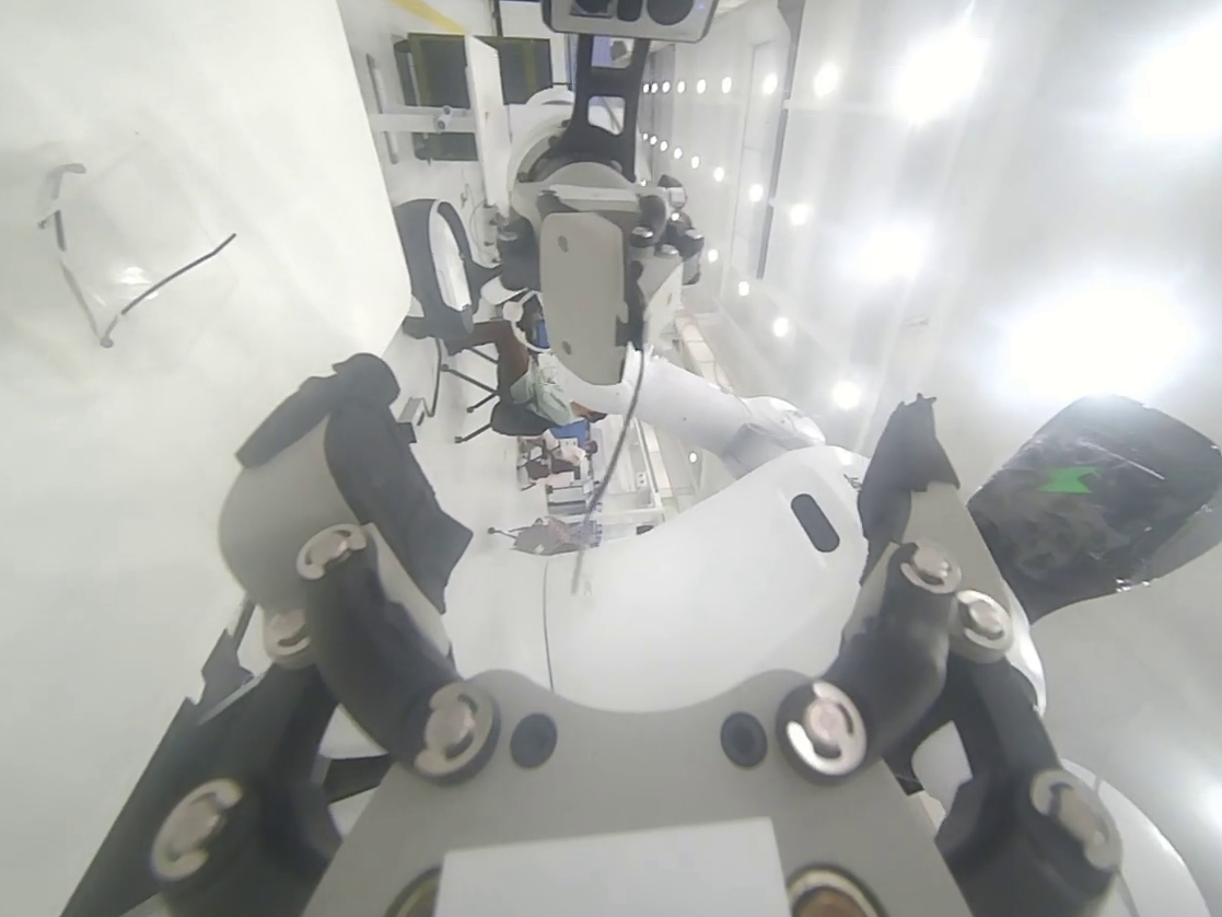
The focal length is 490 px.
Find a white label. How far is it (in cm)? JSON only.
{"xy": [690, 900], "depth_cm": 4.6}
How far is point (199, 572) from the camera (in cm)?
34.1
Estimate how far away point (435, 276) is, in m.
2.23
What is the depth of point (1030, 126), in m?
3.62
